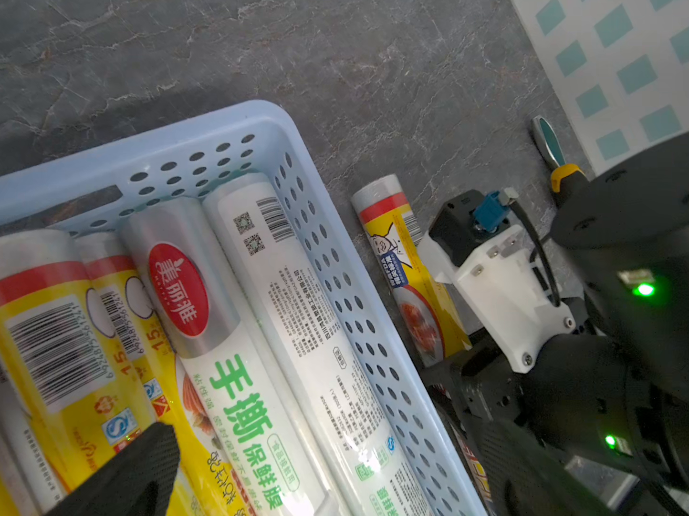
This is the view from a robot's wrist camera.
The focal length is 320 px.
How far must the fingertips go to be at the light blue basket at (192, 154) in inches? Return JSON.
Answer:
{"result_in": 5.4}
